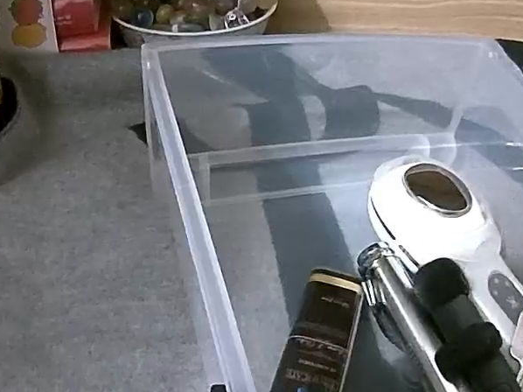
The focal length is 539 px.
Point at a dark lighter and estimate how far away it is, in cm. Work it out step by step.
Position in the image: (314, 348)
Edge pixels: (280, 358), (345, 380)
Size in the image = √((345 − 280)² + (380 − 358)²) = 69 px
Real size ≈ 2.3 cm
Depth = focal length × real size / size in the image = 539 × 2.3 / 69 = 18.0 cm
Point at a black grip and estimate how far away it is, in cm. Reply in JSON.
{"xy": [454, 348], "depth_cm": 17.6}
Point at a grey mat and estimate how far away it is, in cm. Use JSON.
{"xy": [60, 278], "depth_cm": 21.2}
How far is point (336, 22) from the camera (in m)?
0.40
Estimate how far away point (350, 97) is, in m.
0.23
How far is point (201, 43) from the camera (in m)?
0.19
